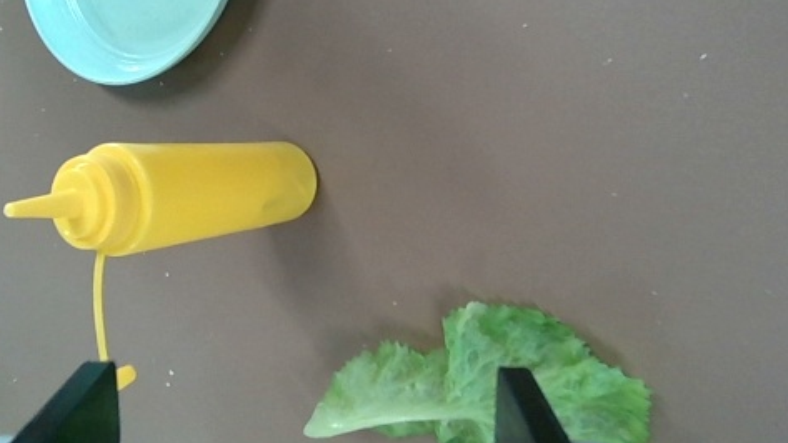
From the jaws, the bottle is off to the left as seen in the photo.
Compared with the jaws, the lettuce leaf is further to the right in the image.
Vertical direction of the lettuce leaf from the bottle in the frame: down
